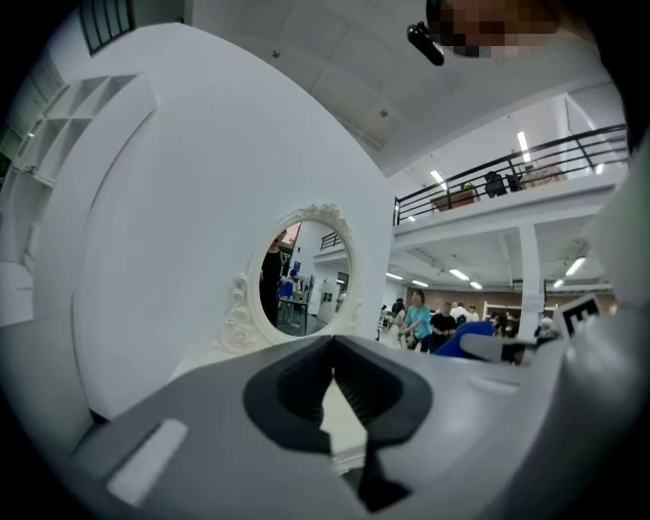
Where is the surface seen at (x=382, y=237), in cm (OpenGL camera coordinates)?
(36.8, 14.2, -95.0)

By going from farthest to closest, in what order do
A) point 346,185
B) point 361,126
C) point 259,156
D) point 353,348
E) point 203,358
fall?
point 361,126
point 346,185
point 259,156
point 203,358
point 353,348

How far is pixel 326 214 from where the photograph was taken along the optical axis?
71.9 cm

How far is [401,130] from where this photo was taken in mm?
3324

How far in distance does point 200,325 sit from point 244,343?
18.6 centimetres

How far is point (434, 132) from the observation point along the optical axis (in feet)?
8.198

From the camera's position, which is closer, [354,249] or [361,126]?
[354,249]

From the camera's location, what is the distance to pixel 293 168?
27.61 inches

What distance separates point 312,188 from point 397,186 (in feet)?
15.550

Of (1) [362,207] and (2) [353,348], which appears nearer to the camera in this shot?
(2) [353,348]

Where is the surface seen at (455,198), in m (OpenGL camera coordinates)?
(2.456, 1.177, -2.286)

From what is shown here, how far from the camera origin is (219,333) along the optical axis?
0.501 meters

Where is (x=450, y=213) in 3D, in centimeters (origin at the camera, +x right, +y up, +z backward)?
(208.7, 77.6, -208.1)

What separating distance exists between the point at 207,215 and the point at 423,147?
4441mm

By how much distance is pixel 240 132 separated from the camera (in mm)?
587

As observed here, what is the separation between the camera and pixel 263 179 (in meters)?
0.629

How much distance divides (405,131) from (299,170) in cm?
459.5

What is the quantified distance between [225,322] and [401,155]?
491.1cm

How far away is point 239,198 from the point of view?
0.579 metres

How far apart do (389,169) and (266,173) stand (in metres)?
4.419

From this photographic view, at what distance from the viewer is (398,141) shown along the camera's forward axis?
3.449 m

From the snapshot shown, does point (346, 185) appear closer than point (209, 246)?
No

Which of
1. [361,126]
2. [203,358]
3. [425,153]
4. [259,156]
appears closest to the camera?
[203,358]
